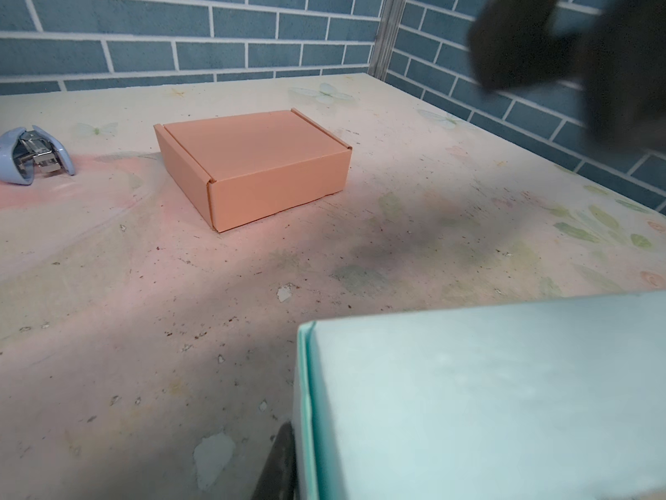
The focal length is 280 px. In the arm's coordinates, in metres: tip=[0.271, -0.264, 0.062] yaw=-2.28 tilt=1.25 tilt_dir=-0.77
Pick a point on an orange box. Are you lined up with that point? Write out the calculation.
Orange box: at (251, 165)
Where the gripper would land if lowered vertically: (308, 436)
Offset right in the image ≈ -0.044 m
Offset up in the image ≈ 0.188 m
Image right, in the arm's axes = (cos(yaw), sin(yaw)) = (cos(-2.28), sin(-2.28)) = (-0.651, -0.759)
Image up, in the arm's axes = (-sin(yaw), cos(yaw)) = (0.759, -0.651)
Move = offset right × image right + offset up × image up = -0.044 × (-0.651, -0.759) + 0.188 × (0.759, -0.651) = (0.171, -0.089) m
Target = tip + move = (0.271, -0.264) + (0.171, -0.089) = (0.442, -0.353) m
Distance to move = √(0.171² + (-0.089)²) = 0.193 m
Lined up (within 0.02 m)? 0.193 ≥ 0.02, so no
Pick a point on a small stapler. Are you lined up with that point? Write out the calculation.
Small stapler: at (23, 150)
Where the gripper would land if lowered vertically: (308, 436)
Offset right in the image ≈ -0.230 m
Offset up in the image ≈ 0.203 m
Image right, in the arm's axes = (cos(yaw), sin(yaw)) = (cos(-2.28), sin(-2.28)) = (-0.651, -0.759)
Image up, in the arm's axes = (-sin(yaw), cos(yaw)) = (0.759, -0.651)
Move = offset right × image right + offset up × image up = -0.230 × (-0.651, -0.759) + 0.203 × (0.759, -0.651) = (0.304, 0.042) m
Target = tip + move = (0.271, -0.264) + (0.304, 0.042) = (0.575, -0.222) m
Distance to move = √(0.304² + 0.042²) = 0.307 m
Lined up (within 0.02 m)? 0.307 ≥ 0.02, so no
